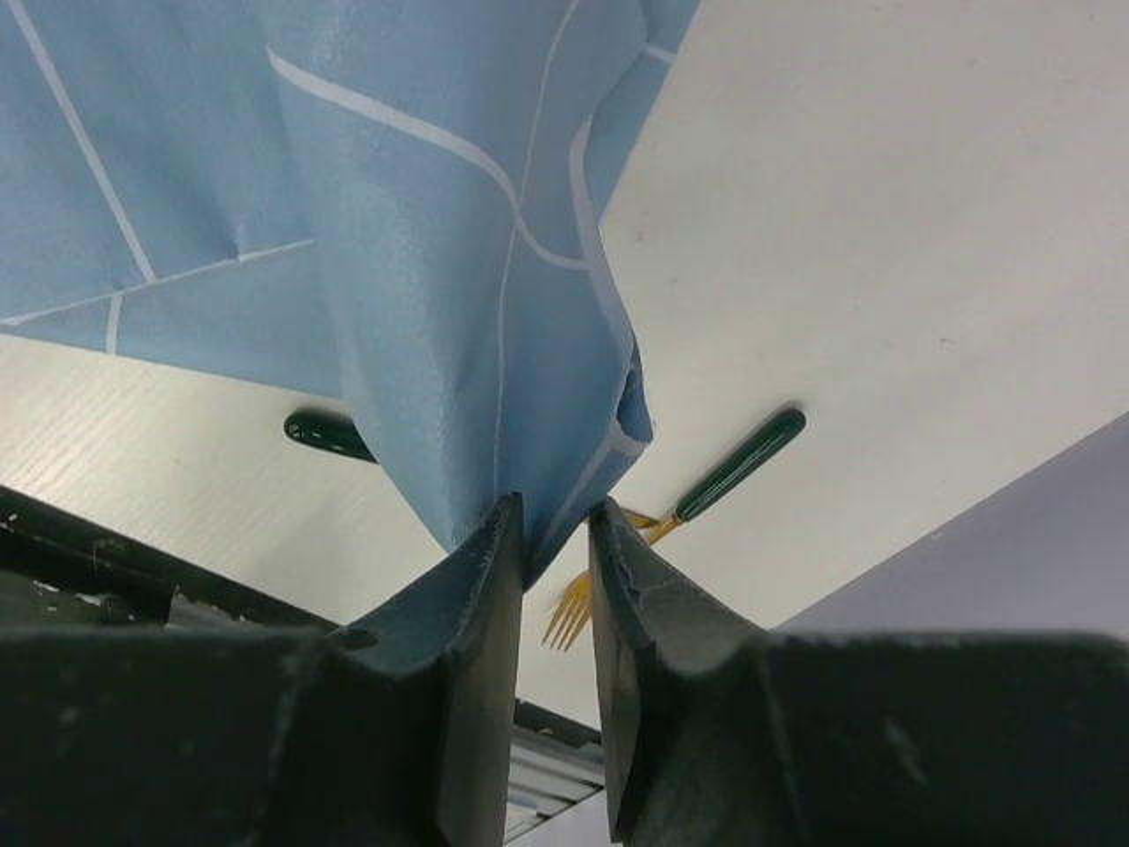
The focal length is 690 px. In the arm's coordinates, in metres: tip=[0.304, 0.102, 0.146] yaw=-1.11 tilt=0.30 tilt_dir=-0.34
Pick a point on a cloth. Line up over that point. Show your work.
Cloth: pixel (448, 300)
Where the gripper would land: (553, 495)
Offset right in the picture ≈ -0.018 m
Offset up in the picture ≈ 0.037 m
Picture right, in the arm's axes = (cos(yaw), sin(yaw)) = (cos(-1.11), sin(-1.11)) = (0.445, -0.896)
Picture up, in the arm's axes = (-sin(yaw), cos(yaw)) = (0.896, 0.445)
Move = offset right × picture right + offset up × picture up = -0.018 × (0.445, -0.896) + 0.037 × (0.896, 0.445) = (0.025, 0.033) m
Target = tip + move = (0.304, 0.102) + (0.025, 0.033) = (0.329, 0.135) m
Length of the move = √(0.025² + 0.033²) = 0.041 m
Lined up already (within 0.02 m)? 0.041 ≥ 0.02, so no
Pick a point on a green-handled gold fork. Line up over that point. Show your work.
Green-handled gold fork: pixel (785, 424)
Where the gripper would land: (553, 495)
Offset right in the picture ≈ 0.142 m
Offset up in the picture ≈ -0.104 m, after correcting for the viewing angle (in raw pixels, the point is above the landing spot)
Picture right, in the arm's axes = (cos(yaw), sin(yaw)) = (cos(-1.11), sin(-1.11)) = (0.445, -0.896)
Picture up, in the arm's axes = (-sin(yaw), cos(yaw)) = (0.896, 0.445)
Move = offset right × picture right + offset up × picture up = 0.142 × (0.445, -0.896) + (-0.104) × (0.896, 0.445) = (-0.030, -0.174) m
Target = tip + move = (0.304, 0.102) + (-0.030, -0.174) = (0.274, -0.072) m
Length of the move = √((-0.030)² + (-0.174)²) = 0.177 m
Lined up already (within 0.02 m)? 0.177 ≥ 0.02, so no
